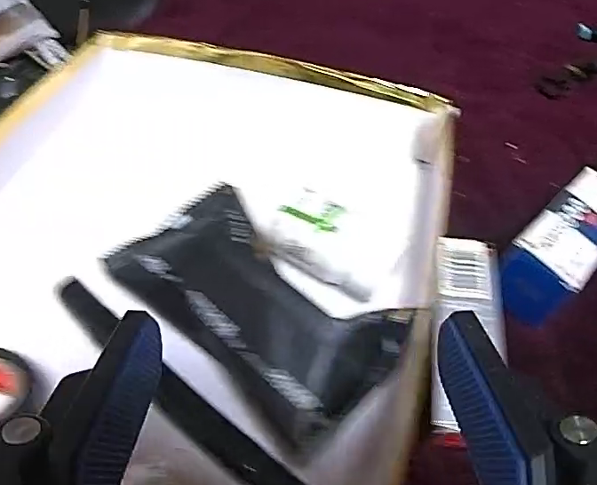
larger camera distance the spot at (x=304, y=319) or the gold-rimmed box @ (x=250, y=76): gold-rimmed box @ (x=250, y=76)
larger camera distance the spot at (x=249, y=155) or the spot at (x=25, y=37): spot at (x=25, y=37)
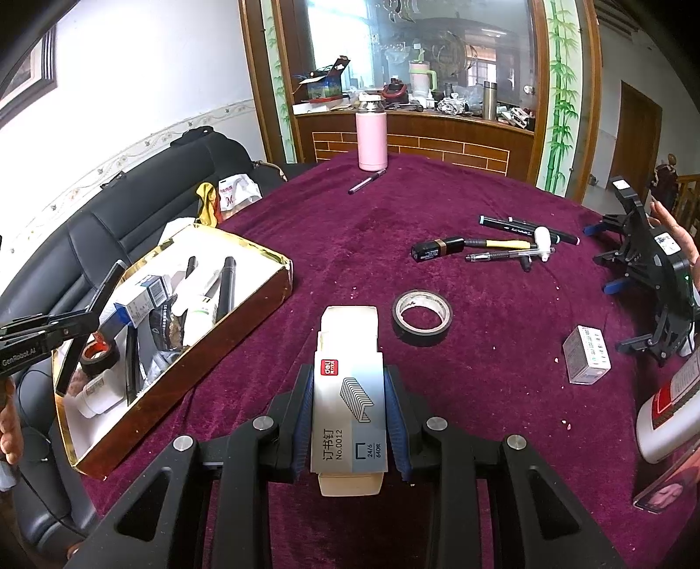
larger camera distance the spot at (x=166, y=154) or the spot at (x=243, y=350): spot at (x=166, y=154)
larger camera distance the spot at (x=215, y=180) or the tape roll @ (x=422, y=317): spot at (x=215, y=180)
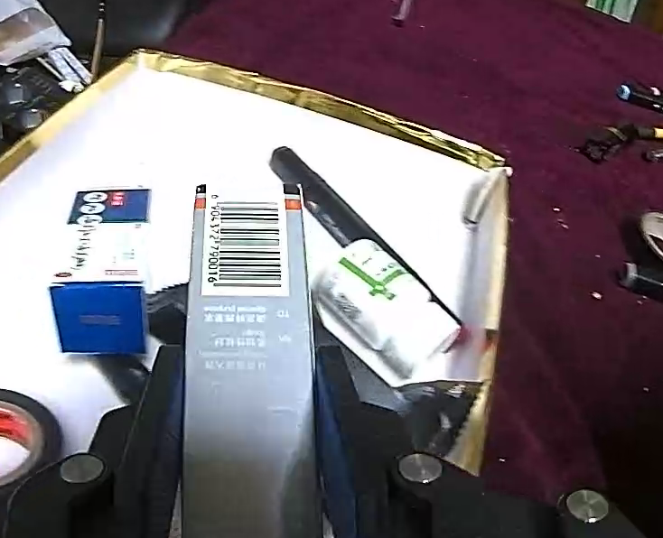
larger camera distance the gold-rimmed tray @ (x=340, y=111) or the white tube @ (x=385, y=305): gold-rimmed tray
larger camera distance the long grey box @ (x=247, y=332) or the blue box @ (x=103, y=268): blue box
